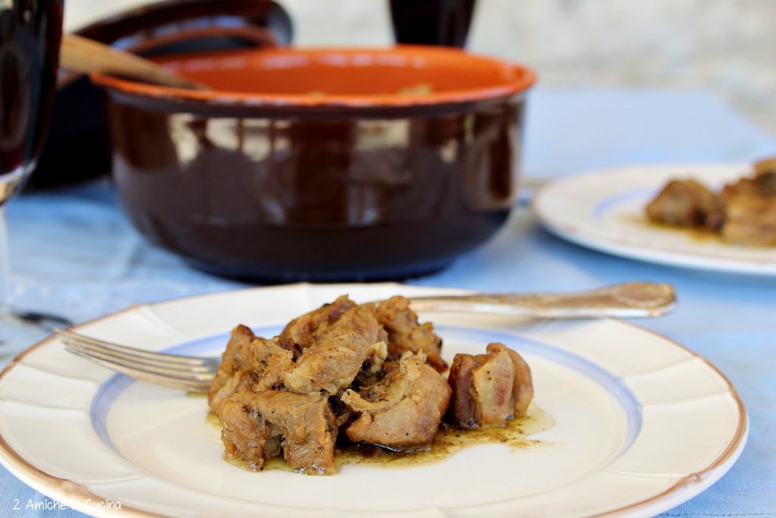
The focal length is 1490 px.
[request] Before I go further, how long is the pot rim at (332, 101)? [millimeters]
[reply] 206
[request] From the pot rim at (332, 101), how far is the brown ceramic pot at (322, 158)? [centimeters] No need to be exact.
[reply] 3
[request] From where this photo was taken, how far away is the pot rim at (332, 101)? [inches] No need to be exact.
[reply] 27
